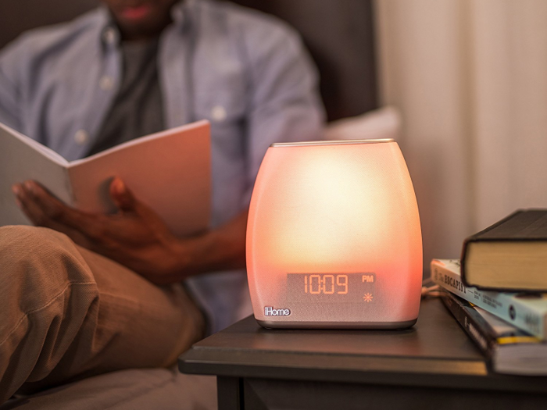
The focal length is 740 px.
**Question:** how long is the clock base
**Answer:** About 13.8 centimetres.

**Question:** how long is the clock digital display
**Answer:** About 7.7 centimetres.

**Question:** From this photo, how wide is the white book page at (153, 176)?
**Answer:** Looks like 16.1 centimetres.

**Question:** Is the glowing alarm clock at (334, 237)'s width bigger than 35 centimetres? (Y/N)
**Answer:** N

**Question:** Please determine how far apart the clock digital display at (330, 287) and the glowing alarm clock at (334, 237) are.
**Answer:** They're about 4.5 centimetres apart.

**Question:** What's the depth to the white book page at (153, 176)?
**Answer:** The white book page at (153, 176) sits about 85.8 centimetres away.

